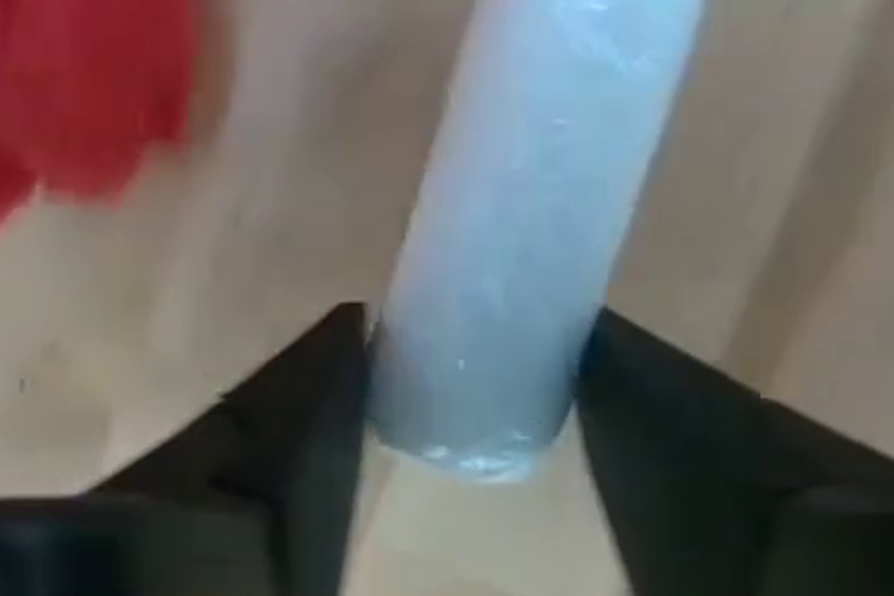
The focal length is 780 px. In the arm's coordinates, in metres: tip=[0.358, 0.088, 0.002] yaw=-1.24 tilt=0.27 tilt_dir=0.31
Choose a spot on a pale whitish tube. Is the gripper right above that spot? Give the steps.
Pale whitish tube: at (542, 146)
Where the gripper would land: (490, 351)
Gap right in the image ≈ 0.003 m
Gap up in the image ≈ 0.028 m
Image right, in the arm's axes = (cos(yaw), sin(yaw)) = (cos(-1.24), sin(-1.24)) = (0.325, -0.946)
Image up, in the arm's axes = (-sin(yaw), cos(yaw)) = (0.946, 0.325)
Move = gap right * image right + gap up * image up = 0.003 * (0.325, -0.946) + 0.028 * (0.946, 0.325) = (0.027, 0.006) m
New position = tip + move = (0.358, 0.088) + (0.027, 0.006) = (0.385, 0.094) m
Distance to move = sqrt(0.027^2 + 0.006^2) = 0.028 m
Lined up (within 0.02 m)? 0.028 >= 0.02, so no
